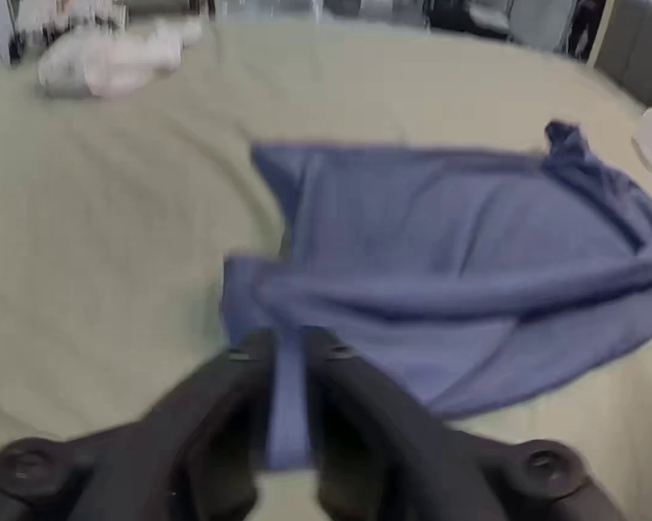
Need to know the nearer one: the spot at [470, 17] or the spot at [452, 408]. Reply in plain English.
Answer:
The spot at [452, 408] is closer.
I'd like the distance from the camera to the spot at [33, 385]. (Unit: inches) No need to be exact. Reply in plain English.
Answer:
7 inches or so.
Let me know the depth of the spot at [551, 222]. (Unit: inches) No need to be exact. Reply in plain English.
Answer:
Looks like 14 inches.
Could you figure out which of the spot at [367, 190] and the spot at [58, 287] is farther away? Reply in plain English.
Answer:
The spot at [367, 190], I'd say.
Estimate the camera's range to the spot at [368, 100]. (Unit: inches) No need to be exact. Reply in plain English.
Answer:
It's 19 inches away.
